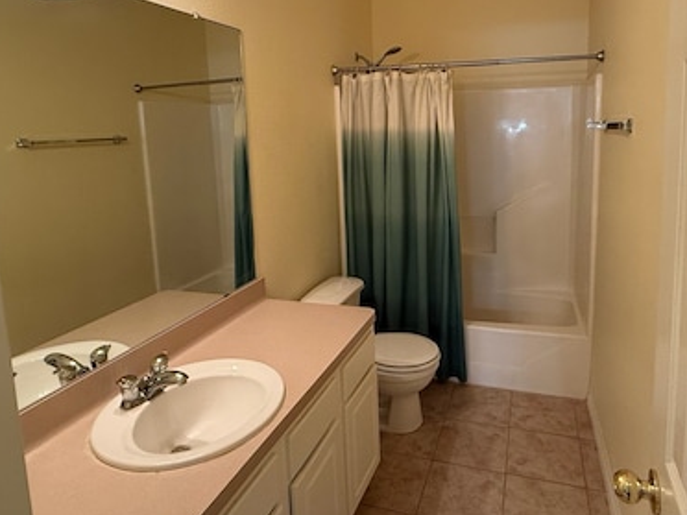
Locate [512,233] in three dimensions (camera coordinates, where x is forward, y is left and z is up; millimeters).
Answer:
(3211, -1174, 174)

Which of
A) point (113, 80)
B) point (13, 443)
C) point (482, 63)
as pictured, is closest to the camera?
point (13, 443)

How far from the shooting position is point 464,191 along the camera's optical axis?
10.7 ft

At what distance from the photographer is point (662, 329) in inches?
30.2

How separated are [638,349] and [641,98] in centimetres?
77

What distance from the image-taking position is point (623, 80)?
165 centimetres

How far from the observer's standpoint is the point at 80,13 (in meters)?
1.27

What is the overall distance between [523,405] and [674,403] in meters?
2.06

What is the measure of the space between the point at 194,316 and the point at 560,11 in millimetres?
2633

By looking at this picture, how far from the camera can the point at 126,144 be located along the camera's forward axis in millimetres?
1470

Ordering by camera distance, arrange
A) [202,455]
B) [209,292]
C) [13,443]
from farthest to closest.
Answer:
[209,292], [202,455], [13,443]

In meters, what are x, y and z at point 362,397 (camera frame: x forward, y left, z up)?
(1.81, -0.08, -0.50)

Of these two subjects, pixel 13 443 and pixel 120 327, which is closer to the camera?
pixel 13 443

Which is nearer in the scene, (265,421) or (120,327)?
(265,421)

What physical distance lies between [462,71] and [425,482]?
7.91 ft

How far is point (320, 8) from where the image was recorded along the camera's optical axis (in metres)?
2.40

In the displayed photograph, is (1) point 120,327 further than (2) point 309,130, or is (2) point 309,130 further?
(2) point 309,130

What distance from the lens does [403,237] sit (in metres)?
2.72

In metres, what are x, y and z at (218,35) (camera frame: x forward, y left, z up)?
(1.71, 0.43, 0.80)

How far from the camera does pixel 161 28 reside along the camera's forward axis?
1.50 metres

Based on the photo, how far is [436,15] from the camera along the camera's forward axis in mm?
2946

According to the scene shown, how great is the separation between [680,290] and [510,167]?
8.58 ft

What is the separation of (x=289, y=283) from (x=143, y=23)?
1209 mm
